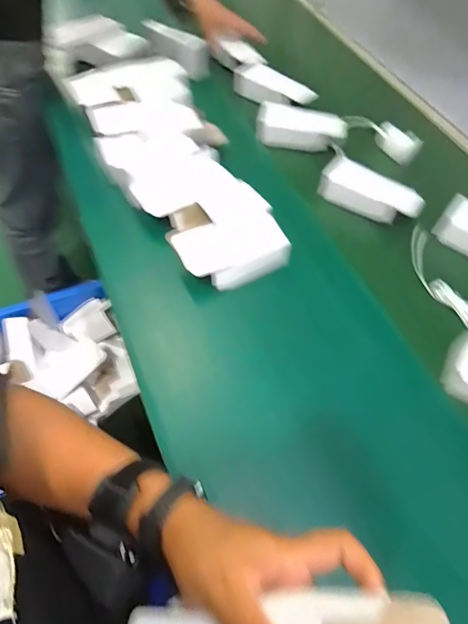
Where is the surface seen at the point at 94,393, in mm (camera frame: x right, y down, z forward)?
(-345, 202, 960)

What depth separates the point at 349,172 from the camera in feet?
2.116

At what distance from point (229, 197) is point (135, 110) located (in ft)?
0.803

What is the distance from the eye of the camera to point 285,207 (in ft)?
2.352

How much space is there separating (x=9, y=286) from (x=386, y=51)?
1.842 metres

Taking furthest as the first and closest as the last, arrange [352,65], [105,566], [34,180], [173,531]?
[352,65], [34,180], [105,566], [173,531]

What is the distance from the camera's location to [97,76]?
0.719 metres

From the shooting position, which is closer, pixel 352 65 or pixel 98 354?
pixel 98 354

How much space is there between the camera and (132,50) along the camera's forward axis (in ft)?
2.693

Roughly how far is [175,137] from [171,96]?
5.22 inches

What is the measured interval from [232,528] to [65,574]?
195 mm

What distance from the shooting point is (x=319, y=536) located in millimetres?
265

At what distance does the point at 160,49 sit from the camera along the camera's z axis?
0.801 m

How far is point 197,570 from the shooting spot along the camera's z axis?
250 millimetres

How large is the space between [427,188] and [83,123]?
2.165ft

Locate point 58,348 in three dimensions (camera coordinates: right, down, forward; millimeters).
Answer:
(-420, 88, 932)

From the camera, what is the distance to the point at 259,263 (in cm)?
54.5

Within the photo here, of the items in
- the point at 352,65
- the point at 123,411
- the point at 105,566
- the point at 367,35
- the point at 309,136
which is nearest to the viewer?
the point at 105,566

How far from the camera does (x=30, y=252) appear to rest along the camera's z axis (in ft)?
3.510

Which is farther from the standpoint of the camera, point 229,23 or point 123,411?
point 229,23

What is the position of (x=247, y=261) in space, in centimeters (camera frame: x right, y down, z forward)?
(1.8, -6.8, 52.3)

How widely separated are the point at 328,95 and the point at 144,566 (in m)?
1.335

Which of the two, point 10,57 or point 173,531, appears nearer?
point 173,531
